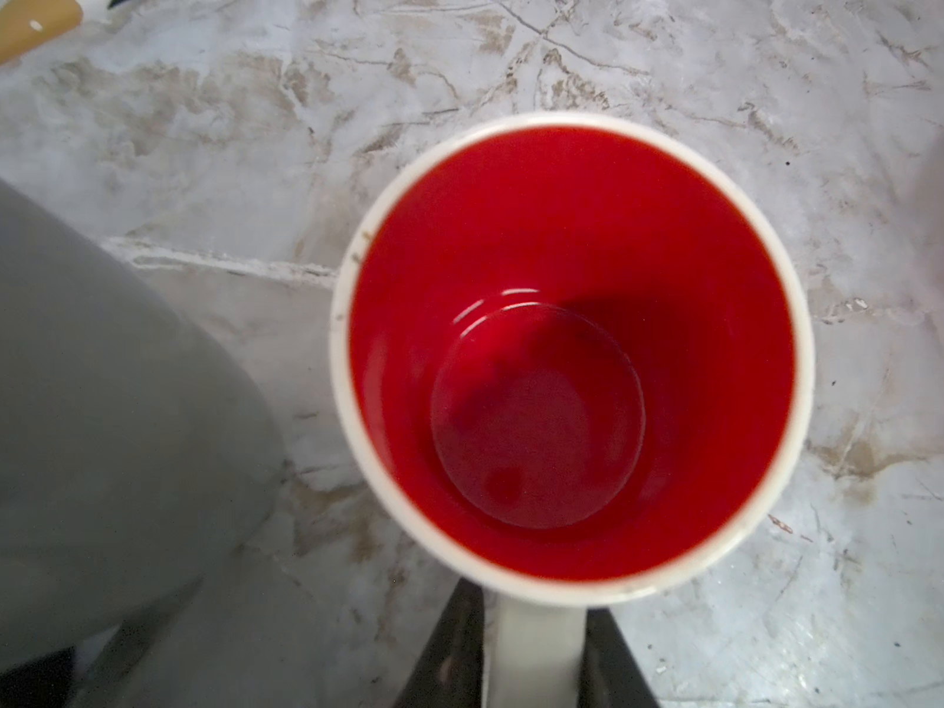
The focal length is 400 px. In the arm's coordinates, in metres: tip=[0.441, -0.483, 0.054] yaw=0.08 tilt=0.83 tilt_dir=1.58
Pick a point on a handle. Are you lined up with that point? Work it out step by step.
Handle: pixel (535, 642)
Where the gripper would land if lowered straight down: (527, 602)
Offset right in the picture ≈ -0.001 m
Offset up in the picture ≈ -0.002 m
Picture right, in the arm's axes = (cos(yaw), sin(yaw)) = (cos(0.08), sin(0.08)) = (0.997, 0.080)
Picture up, in the arm's axes = (-sin(yaw), cos(yaw)) = (-0.080, 0.997)
Move = offset right × picture right + offset up × picture up = -0.001 × (0.997, 0.080) + (-0.002) × (-0.080, 0.997) = (-0.001, -0.002) m
Target = tip + move = (0.441, -0.483) + (-0.001, -0.002) = (0.440, -0.485) m
Distance to move = √((-0.001)² + (-0.002)²) = 0.002 m
Lined up (within 0.02 m)? 0.002 < 0.02, so yes
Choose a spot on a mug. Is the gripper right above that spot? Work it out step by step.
Mug: pixel (570, 335)
Where the gripper would land if lowered straight down: (527, 602)
Offset right in the picture ≈ 0.016 m
Offset up in the picture ≈ 0.071 m
Picture right, in the arm's axes = (cos(yaw), sin(yaw)) = (cos(0.08), sin(0.08)) = (0.997, 0.080)
Picture up, in the arm's axes = (-sin(yaw), cos(yaw)) = (-0.080, 0.997)
Move = offset right × picture right + offset up × picture up = 0.016 × (0.997, 0.080) + 0.071 × (-0.080, 0.997) = (0.010, 0.072) m
Target = tip + move = (0.441, -0.483) + (0.010, 0.072) = (0.451, -0.411) m
Distance to move = √(0.010² + 0.072²) = 0.073 m
Lined up (within 0.02 m)? 0.073 ≥ 0.02, so no
